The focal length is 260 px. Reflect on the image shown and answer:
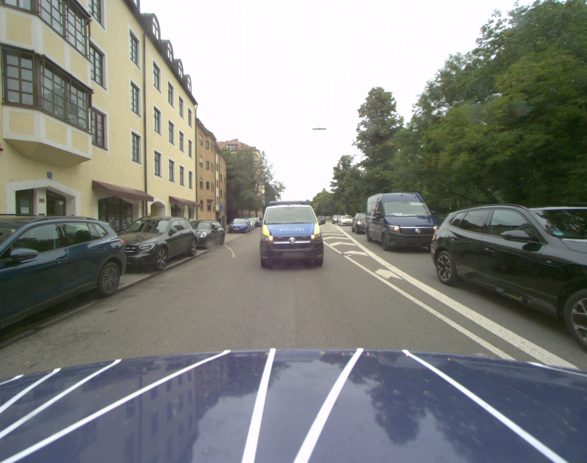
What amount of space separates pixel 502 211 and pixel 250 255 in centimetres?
2264

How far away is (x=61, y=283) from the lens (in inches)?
152

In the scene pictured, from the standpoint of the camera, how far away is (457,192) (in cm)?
2501

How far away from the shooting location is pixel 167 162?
67.5ft

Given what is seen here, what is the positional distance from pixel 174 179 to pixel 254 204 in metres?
24.4

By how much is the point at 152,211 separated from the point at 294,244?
17.5 metres

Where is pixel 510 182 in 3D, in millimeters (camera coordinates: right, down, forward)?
(14597, -3387, 18617)

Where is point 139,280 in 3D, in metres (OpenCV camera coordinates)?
(-4.30, 1.36, 6.89)

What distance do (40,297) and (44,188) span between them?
8.36 m

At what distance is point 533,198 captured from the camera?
1760cm

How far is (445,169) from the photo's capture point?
15.7m

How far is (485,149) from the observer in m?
13.0

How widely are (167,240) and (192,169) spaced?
2148 cm

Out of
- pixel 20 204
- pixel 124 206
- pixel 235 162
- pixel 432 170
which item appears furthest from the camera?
pixel 235 162

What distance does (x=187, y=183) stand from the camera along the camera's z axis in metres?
25.6

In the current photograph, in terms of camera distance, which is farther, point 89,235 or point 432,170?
point 432,170

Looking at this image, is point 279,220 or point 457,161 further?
point 457,161

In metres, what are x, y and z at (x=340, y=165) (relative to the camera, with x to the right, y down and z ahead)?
(11.17, -15.95, 63.02)

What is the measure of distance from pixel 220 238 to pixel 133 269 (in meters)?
7.70

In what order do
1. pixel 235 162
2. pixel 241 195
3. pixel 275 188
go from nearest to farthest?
pixel 241 195 < pixel 235 162 < pixel 275 188

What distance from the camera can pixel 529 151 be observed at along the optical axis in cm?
1223

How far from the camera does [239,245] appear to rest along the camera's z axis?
1515 centimetres
